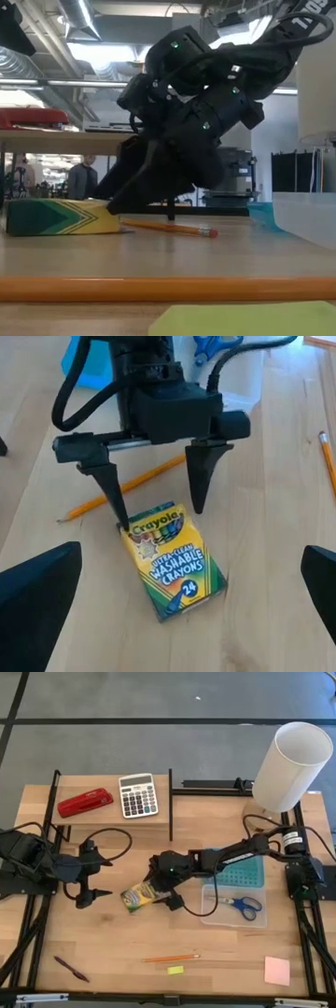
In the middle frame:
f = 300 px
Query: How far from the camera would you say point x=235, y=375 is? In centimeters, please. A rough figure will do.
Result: 46 cm.
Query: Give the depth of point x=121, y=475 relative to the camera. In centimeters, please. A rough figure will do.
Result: 37 cm.
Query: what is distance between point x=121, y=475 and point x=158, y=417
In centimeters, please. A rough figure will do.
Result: 16 cm.
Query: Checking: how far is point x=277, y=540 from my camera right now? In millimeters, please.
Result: 340 mm.
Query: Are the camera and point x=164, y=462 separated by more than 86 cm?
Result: No.
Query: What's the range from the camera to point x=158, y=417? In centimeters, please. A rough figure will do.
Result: 22 cm.
